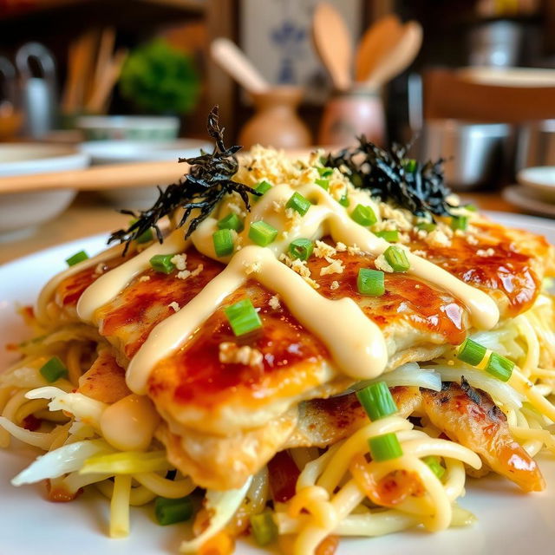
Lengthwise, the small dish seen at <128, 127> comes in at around 141 millimetres.
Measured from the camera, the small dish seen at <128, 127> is 1158 millimetres away.
